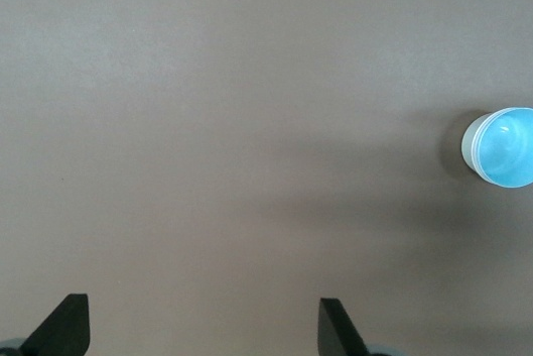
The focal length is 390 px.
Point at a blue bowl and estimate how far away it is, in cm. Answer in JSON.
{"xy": [506, 152], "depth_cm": 60.7}
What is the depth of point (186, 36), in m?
0.586
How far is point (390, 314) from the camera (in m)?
0.672
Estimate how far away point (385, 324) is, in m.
0.675
